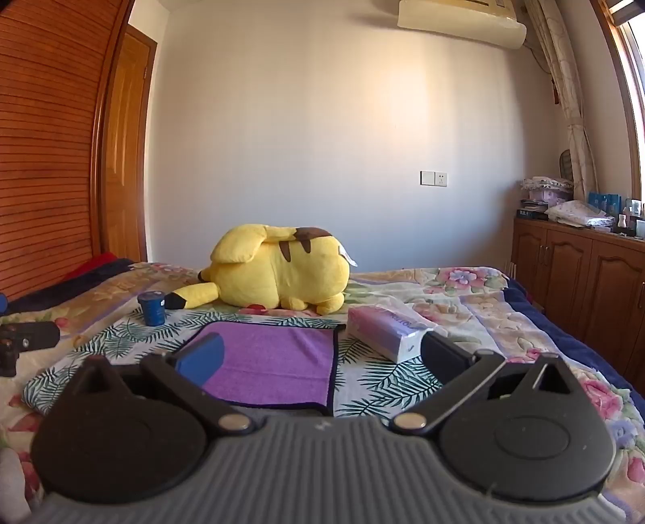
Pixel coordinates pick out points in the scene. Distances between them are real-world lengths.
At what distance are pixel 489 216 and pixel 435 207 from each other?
1.233 ft

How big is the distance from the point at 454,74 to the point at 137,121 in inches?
84.28

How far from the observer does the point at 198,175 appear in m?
1.778

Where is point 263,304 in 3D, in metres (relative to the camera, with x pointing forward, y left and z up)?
(0.768, 0.159, -0.103)

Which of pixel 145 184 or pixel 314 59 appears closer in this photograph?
pixel 314 59

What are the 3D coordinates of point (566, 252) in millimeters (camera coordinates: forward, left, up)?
(1106, -1184, 62)

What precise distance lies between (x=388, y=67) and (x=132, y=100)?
170.7 cm

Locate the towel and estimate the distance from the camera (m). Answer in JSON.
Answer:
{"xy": [274, 362], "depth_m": 0.476}

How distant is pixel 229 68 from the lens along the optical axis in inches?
63.19

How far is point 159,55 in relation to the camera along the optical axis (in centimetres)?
159.4

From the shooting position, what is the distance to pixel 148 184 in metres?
1.814

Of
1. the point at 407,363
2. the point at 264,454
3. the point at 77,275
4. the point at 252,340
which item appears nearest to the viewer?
the point at 264,454

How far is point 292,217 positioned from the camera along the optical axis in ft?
5.893

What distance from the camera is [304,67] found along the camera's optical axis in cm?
158.3

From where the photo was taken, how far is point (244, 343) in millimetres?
539

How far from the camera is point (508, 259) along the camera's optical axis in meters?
1.708

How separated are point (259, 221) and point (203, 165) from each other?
0.545m

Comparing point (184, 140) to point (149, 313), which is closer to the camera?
point (149, 313)
